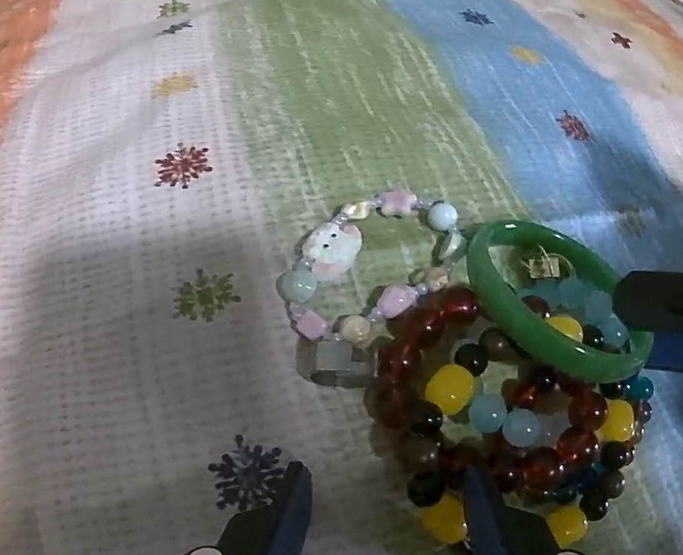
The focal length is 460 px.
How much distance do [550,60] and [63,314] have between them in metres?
0.29

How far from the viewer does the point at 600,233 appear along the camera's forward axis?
0.585 ft

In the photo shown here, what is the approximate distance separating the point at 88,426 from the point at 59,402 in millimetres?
14

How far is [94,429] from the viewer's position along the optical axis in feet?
0.37

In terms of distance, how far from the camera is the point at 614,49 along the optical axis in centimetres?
29.1

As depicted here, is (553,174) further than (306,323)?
Yes

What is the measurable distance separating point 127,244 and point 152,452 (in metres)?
0.07

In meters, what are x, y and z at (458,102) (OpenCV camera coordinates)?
(0.054, -0.088, 0.210)

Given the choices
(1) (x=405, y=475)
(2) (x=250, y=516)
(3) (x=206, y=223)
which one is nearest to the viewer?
(2) (x=250, y=516)

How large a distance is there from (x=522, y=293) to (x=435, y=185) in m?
0.06

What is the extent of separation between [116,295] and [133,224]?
2.9 cm

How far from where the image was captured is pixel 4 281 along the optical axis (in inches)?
5.30

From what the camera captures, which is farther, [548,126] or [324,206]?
[548,126]

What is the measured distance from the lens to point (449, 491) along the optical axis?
0.369 ft

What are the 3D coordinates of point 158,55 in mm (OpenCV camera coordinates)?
(-97, -120, 210)

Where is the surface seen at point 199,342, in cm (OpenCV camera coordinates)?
(-4.3, 1.8, 13.3)

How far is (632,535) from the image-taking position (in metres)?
0.11

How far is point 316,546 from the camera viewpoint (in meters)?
0.11

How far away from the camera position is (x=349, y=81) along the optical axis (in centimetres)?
20.8

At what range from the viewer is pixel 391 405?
126 mm

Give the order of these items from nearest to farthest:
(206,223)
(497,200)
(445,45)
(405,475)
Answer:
(405,475) < (206,223) < (497,200) < (445,45)

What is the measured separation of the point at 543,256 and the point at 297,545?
134mm

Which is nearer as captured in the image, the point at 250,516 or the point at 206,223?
the point at 250,516
